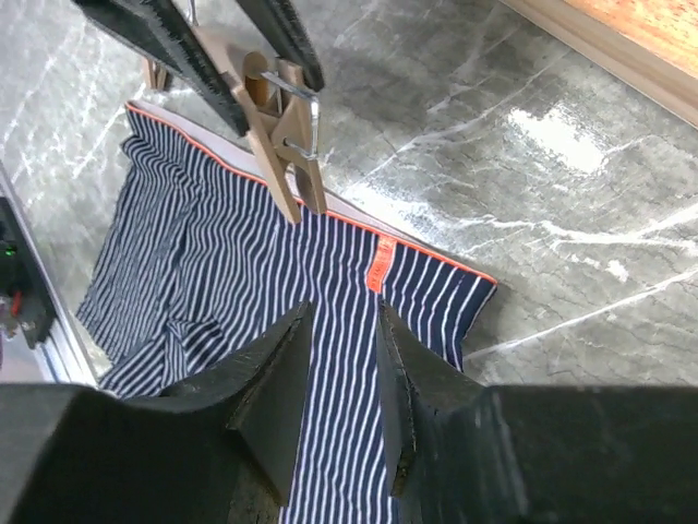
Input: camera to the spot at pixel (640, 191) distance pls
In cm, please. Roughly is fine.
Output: Estimated at 16 cm.
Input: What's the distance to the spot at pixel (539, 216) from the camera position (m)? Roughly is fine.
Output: It's roughly 0.18 m from the lens.
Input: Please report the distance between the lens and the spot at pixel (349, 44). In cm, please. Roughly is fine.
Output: Roughly 23 cm.
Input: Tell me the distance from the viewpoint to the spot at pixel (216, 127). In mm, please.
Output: 301 mm, roughly.
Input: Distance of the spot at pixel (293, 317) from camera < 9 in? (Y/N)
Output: Y
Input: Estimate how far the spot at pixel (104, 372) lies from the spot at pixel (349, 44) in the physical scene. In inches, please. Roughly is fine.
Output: My estimate is 15 in.
